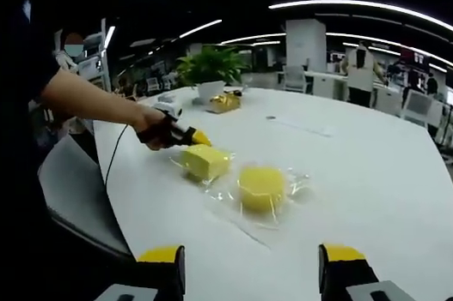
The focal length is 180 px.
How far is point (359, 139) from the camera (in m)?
0.50
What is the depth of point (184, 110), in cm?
91.5
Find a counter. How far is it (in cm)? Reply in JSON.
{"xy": [387, 188], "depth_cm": 30.0}
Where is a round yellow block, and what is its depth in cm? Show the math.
Position in the image: (261, 188)
Edge pixels: (238, 188), (285, 192)
Size in the image = √((285 - 238)² + (192 - 188)²) = 47 px
True size ≈ 7.5 cm
Distance = focal length · true size / size in the image = 180 · 7.5 / 47 = 28.7 cm
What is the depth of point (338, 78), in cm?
262.2
